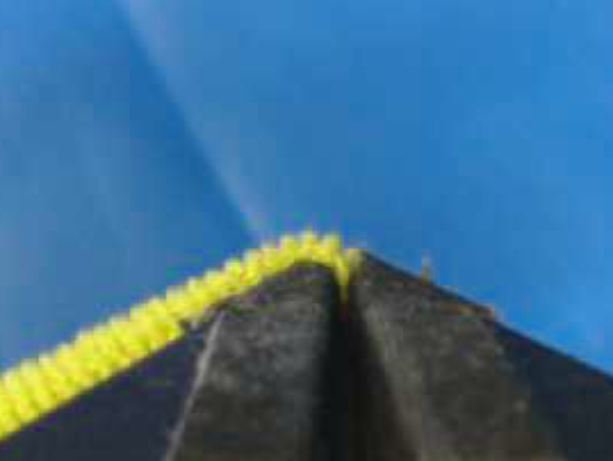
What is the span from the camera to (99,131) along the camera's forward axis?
10.65 inches

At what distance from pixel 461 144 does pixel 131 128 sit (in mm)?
61

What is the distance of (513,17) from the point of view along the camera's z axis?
0.916 ft

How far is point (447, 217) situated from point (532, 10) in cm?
4.4

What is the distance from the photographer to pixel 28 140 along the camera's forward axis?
27.0 centimetres

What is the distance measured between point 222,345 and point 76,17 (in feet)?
0.558

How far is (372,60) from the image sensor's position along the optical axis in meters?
0.276

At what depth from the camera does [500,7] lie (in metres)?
0.280

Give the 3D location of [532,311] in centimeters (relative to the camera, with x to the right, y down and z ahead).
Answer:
(4.1, 1.5, 26.7)

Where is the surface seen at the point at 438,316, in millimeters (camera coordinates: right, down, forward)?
(11, 7, 123)

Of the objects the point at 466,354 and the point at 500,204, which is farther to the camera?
the point at 500,204

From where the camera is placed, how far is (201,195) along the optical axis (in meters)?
0.268

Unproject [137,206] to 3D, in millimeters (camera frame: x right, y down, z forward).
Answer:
(-30, -4, 268)

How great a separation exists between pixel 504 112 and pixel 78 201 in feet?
0.263

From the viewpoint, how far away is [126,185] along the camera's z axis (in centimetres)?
26.8

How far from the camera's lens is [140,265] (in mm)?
265

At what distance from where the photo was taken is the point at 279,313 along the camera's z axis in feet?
0.417

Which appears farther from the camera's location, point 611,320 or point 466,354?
point 611,320

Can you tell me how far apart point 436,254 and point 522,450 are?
0.587ft

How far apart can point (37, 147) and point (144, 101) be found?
21mm

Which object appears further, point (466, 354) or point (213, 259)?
point (213, 259)
